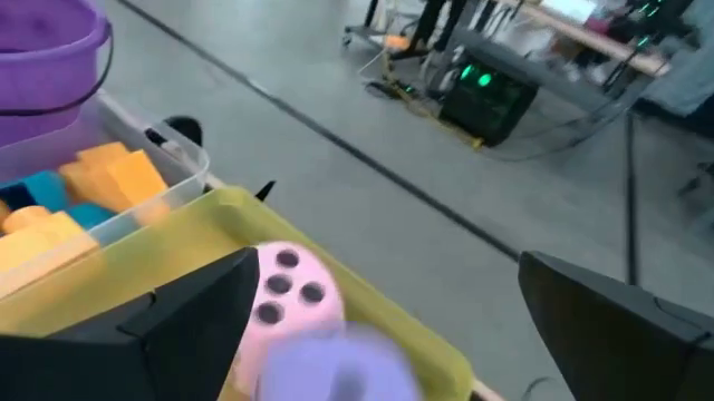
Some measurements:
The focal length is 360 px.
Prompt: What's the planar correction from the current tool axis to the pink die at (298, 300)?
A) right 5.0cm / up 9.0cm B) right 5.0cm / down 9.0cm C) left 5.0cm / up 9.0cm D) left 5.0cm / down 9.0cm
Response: D

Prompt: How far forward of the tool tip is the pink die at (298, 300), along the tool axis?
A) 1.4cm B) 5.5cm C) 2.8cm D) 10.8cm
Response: D

